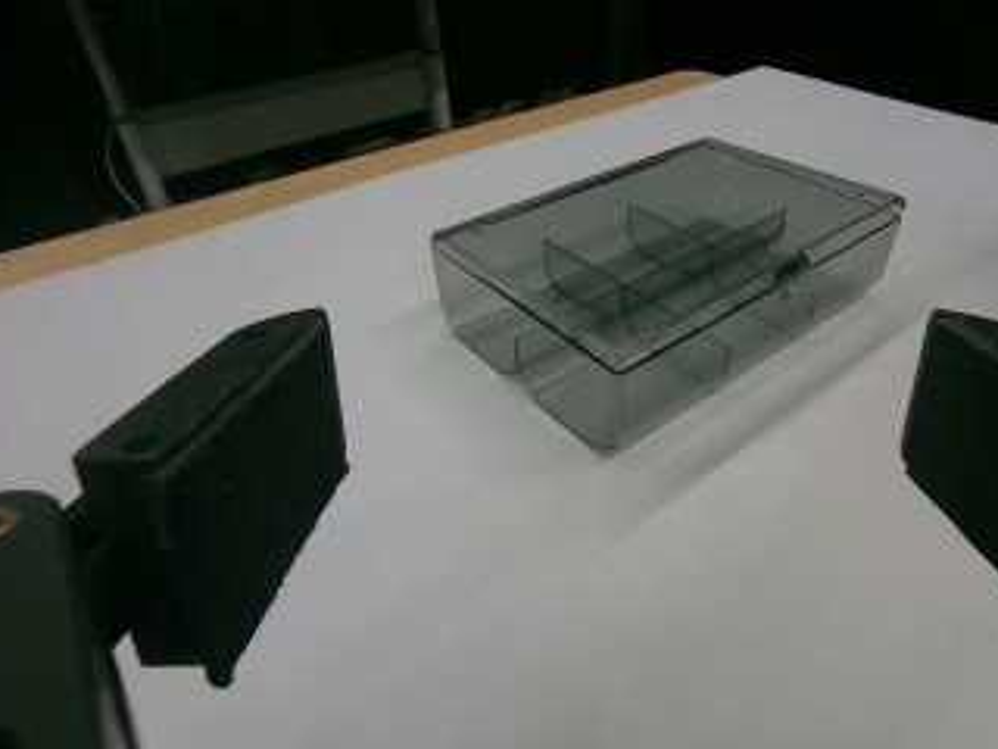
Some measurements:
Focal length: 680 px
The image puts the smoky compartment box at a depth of 0.304 m.
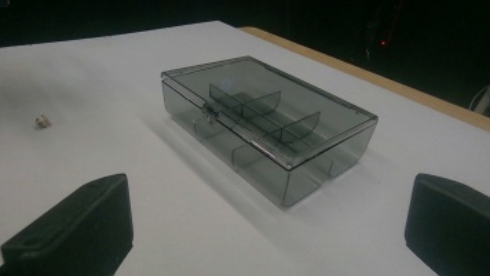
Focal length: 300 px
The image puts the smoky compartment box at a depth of 0.285 m.
